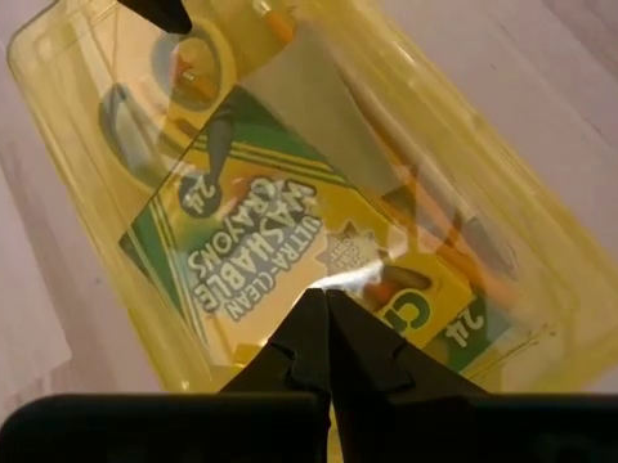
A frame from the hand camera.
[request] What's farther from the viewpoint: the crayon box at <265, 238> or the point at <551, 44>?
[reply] point at <551, 44>
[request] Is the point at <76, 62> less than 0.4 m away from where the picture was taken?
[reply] yes
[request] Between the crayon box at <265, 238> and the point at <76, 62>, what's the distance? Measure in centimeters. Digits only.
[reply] 14.5
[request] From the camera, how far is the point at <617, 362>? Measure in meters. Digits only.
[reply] 0.147
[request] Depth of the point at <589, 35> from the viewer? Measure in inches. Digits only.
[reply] 6.7
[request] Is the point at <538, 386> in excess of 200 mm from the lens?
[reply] no
